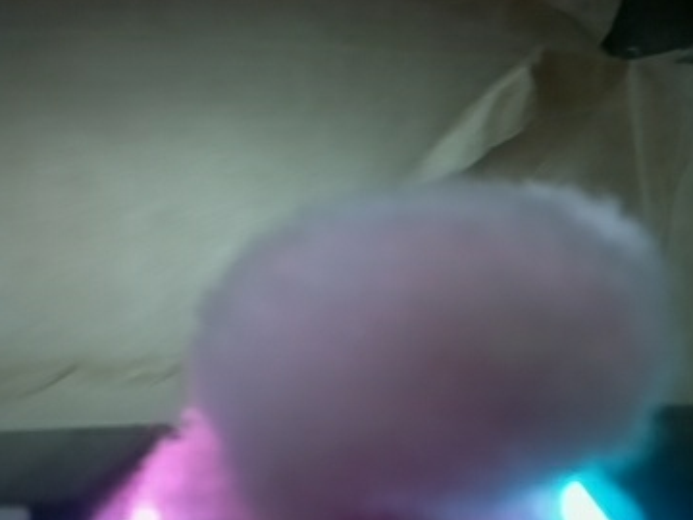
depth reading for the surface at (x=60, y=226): 109 millimeters
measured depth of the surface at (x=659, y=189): 123 millimeters
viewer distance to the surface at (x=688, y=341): 121 millimeters
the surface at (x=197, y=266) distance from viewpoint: 114 millimeters
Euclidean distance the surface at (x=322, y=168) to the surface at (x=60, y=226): 48 millimeters
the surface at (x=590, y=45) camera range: 125 millimeters
